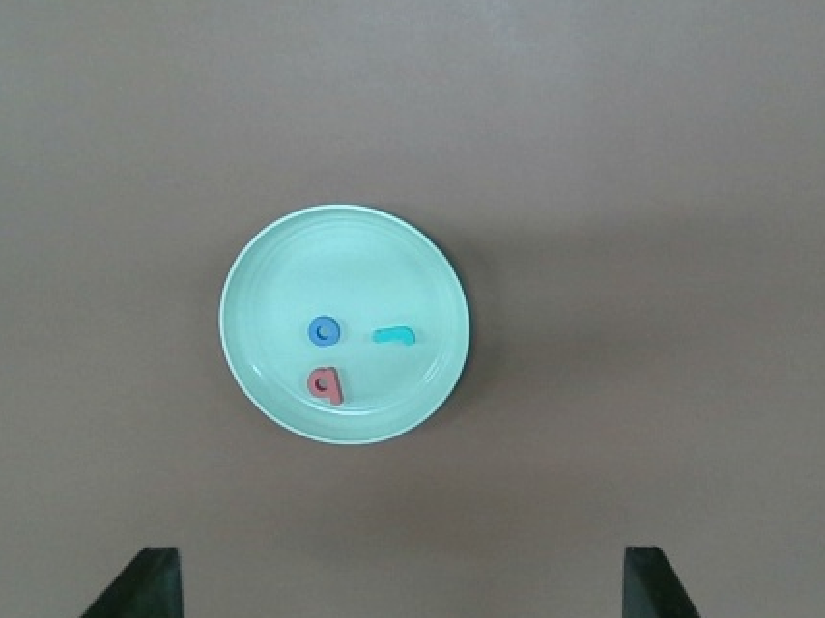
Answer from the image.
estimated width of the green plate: 20 centimeters
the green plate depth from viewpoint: 61 centimeters
